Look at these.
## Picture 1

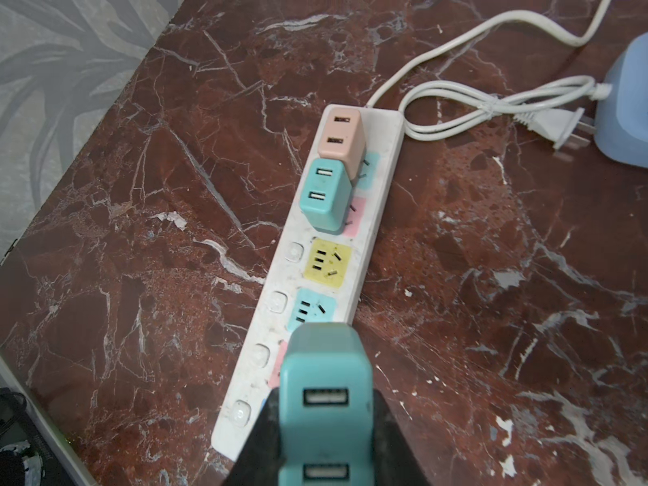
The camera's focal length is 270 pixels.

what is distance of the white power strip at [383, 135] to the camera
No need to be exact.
249mm

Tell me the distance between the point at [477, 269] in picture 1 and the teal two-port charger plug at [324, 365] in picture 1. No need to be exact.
200mm

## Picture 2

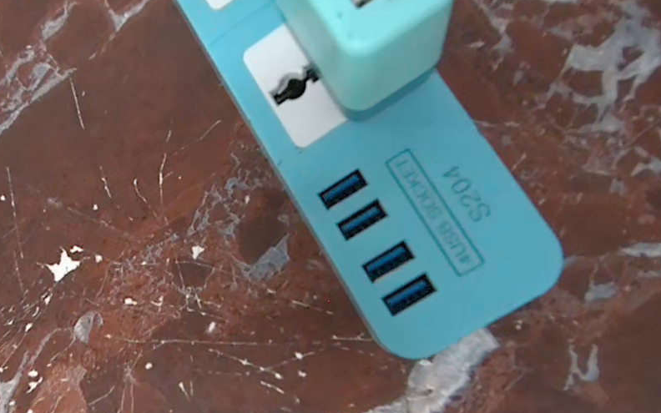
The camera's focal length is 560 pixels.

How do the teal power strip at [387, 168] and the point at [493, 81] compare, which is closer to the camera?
the teal power strip at [387, 168]

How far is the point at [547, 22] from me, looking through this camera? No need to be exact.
202mm

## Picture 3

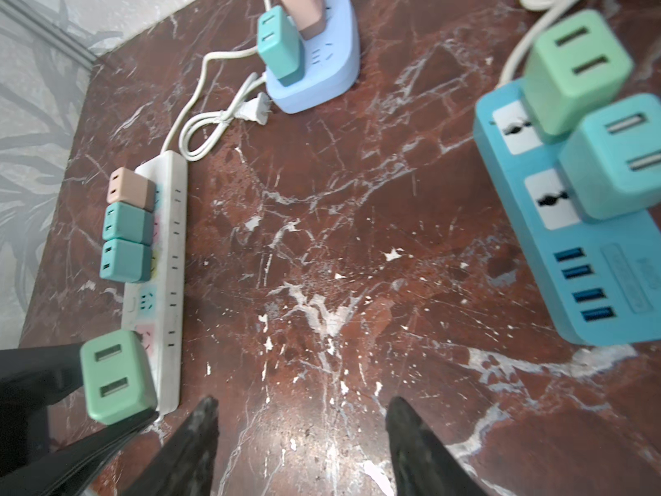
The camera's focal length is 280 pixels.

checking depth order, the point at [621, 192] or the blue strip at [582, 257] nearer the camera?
the point at [621, 192]

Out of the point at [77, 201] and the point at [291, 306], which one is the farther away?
the point at [77, 201]

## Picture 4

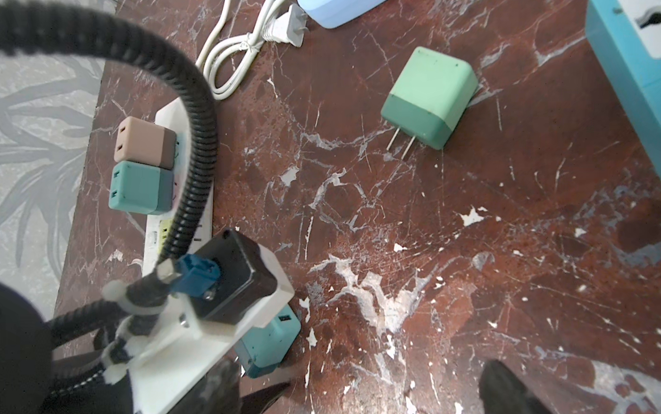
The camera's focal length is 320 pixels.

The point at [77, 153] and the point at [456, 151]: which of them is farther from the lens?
the point at [77, 153]

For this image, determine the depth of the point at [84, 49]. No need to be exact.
75mm

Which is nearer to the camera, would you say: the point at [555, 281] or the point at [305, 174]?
the point at [555, 281]

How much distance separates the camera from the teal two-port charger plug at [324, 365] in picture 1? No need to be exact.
75mm

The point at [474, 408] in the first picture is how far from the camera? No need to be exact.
204mm

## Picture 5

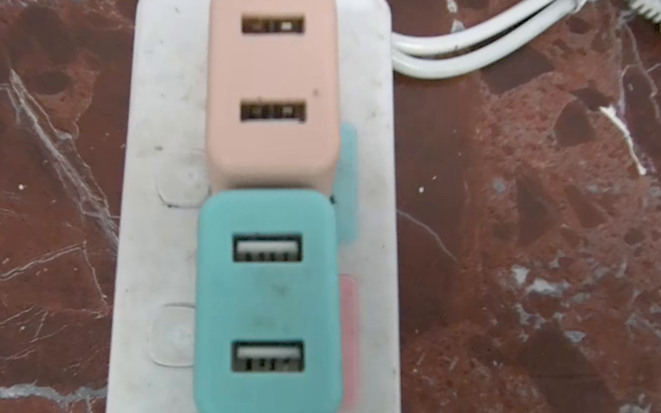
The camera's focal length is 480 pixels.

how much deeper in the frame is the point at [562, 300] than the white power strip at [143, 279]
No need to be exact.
50mm

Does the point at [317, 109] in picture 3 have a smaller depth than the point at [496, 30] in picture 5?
no

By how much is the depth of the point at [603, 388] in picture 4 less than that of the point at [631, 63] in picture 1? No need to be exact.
78mm

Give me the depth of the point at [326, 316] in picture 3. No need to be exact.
254mm

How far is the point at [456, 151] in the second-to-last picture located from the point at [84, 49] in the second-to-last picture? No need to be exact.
177mm

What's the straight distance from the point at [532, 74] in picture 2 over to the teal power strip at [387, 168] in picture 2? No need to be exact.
63mm

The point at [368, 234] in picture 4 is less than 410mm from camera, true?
yes

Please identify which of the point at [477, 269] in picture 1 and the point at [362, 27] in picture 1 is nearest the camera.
the point at [477, 269] in picture 1

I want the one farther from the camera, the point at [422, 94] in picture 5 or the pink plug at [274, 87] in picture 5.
the point at [422, 94] in picture 5

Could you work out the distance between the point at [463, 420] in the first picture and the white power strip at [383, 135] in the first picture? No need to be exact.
225mm

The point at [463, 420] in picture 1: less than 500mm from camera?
yes

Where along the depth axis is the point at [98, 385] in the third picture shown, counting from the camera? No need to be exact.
131mm

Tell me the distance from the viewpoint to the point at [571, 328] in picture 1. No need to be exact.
204mm

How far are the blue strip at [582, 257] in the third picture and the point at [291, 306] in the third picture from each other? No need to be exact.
208mm

